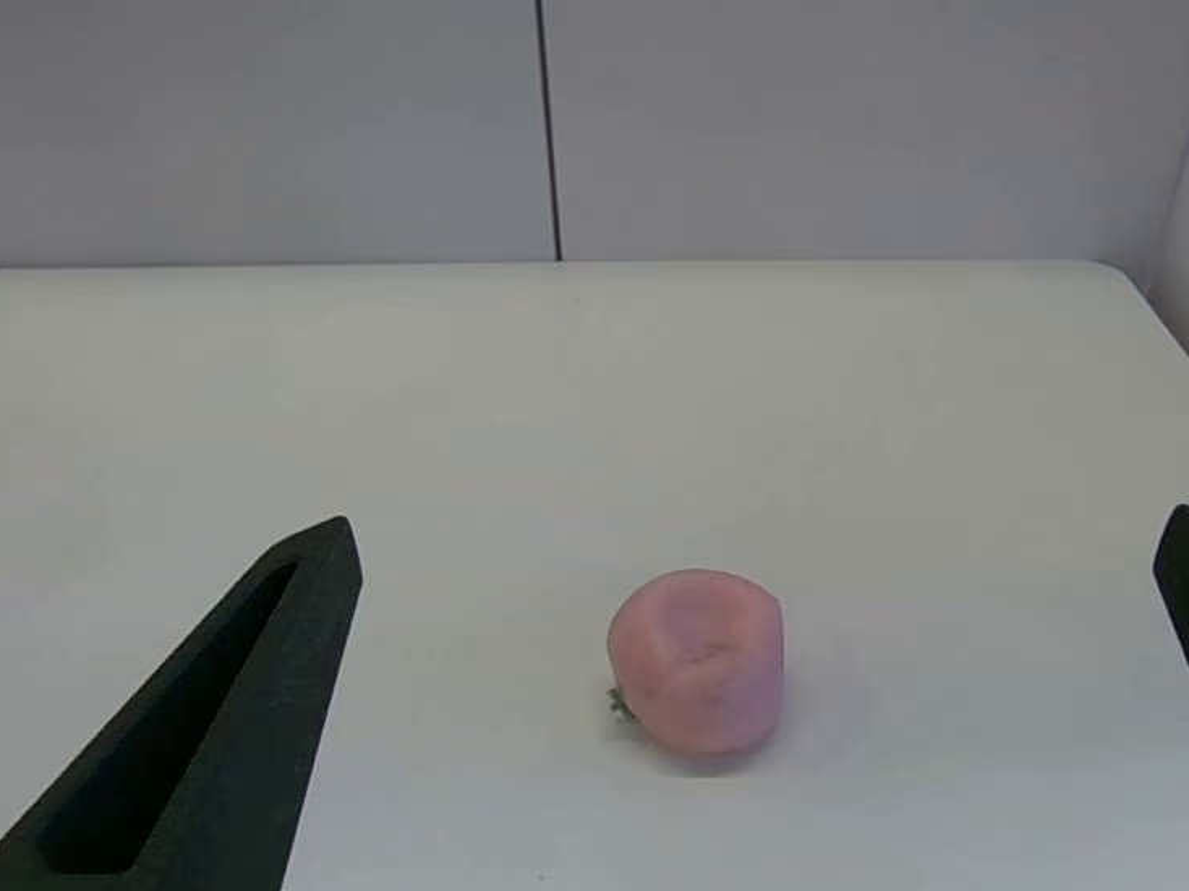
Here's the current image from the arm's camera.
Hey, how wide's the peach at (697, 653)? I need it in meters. 0.058
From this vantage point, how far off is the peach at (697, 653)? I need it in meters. 0.346
